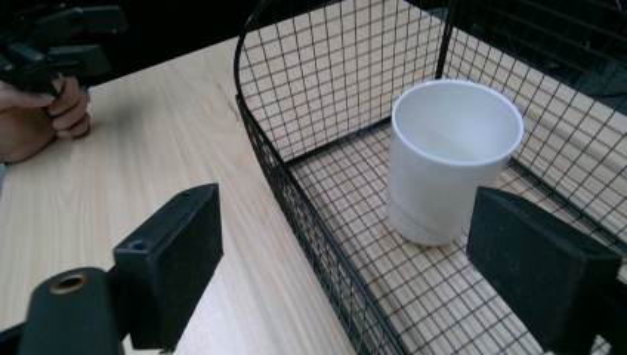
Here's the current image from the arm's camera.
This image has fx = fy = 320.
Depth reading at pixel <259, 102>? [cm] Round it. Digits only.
40
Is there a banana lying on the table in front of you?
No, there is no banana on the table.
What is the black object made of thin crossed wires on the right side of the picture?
It is a black wire mesh basket.
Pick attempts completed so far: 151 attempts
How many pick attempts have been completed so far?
So far, 151 pick attempts have been completed.
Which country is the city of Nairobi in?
Nairobi is in Kenya.
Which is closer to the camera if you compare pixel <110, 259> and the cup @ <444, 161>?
cup @ <444, 161>
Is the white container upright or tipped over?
Standing upright
